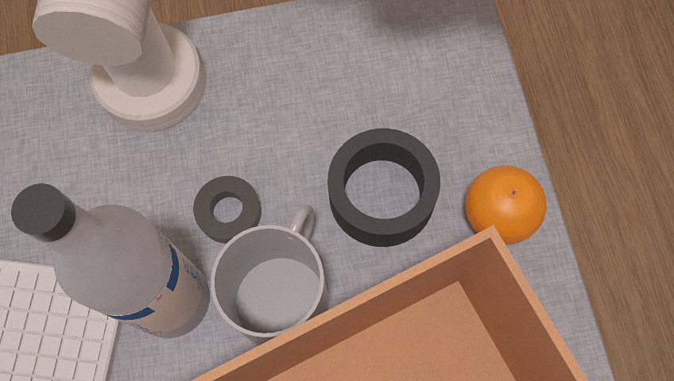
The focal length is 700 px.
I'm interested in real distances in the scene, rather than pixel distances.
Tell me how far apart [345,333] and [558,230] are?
23.9 centimetres

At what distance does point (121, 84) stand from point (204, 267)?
198 mm

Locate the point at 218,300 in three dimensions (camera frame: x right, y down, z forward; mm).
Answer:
(-96, 89, 565)

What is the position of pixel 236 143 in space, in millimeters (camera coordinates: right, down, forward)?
(-104, -49, 728)

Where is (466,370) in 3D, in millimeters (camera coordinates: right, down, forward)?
(120, 166, 648)

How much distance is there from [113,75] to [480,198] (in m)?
0.367

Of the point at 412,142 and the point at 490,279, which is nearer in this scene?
the point at 490,279

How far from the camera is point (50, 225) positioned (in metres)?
0.389

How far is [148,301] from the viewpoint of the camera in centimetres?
51.8

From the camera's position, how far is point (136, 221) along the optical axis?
493mm

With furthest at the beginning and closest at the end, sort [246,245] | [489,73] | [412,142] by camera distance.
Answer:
[489,73], [412,142], [246,245]

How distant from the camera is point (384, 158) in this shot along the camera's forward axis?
0.712 m

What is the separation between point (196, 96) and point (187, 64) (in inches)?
1.32

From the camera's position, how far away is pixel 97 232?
1.447 ft

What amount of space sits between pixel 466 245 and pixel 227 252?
0.198 metres

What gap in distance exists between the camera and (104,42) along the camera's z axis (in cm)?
57.7

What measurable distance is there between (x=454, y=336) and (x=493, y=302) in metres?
0.082

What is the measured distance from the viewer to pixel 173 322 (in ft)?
1.988

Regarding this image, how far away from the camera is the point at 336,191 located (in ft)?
2.159

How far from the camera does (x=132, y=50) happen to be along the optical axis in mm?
587

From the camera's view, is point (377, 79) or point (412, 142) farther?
point (377, 79)

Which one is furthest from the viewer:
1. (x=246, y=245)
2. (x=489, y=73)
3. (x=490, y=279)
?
(x=489, y=73)

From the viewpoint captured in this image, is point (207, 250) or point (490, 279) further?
point (207, 250)
